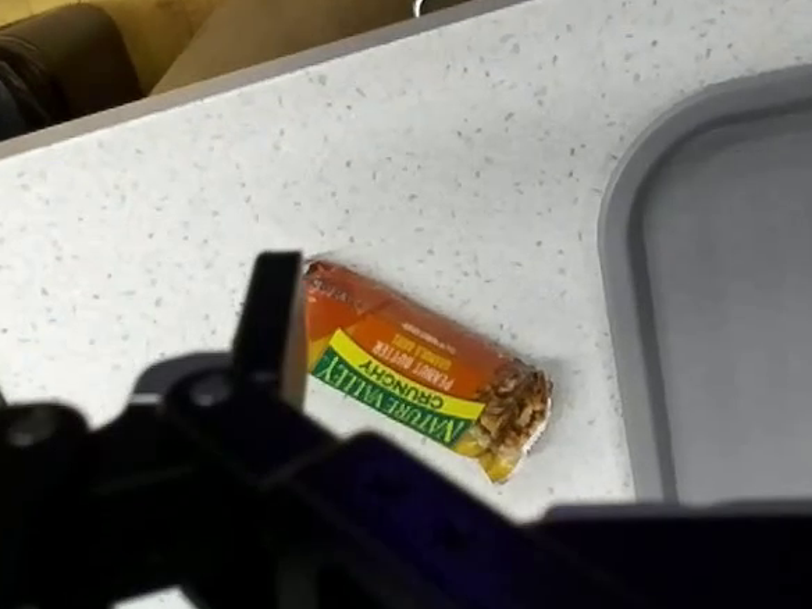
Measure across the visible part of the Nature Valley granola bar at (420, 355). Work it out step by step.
Actual span: about 4.4 cm
Edge pixels: (387, 415), (443, 317)
Span in the image = sqrt((443 - 387)^2 + (415 - 317)^2) = 113 px
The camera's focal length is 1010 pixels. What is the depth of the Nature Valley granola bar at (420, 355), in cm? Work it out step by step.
Depth = focal length * actual span / span in the image = 1010 * 4.4 / 113 = 39.3 cm
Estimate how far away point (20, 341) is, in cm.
40.7
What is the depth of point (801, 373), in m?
0.423
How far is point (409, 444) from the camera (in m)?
0.428
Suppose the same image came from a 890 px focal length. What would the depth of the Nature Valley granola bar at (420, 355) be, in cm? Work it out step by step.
Depth = focal length * actual span / span in the image = 890 * 4.4 / 113 = 34.7 cm
